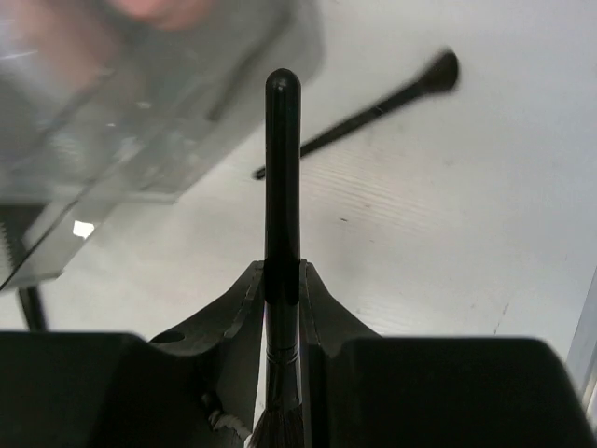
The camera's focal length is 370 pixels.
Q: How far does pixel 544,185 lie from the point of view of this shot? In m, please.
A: 0.271 m
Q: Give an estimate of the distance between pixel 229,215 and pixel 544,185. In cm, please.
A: 24.4 cm
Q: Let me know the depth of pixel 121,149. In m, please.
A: 0.313 m
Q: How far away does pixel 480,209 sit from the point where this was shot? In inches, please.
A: 10.9 in
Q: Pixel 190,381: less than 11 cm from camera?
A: yes
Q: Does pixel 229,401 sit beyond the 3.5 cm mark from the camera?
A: yes
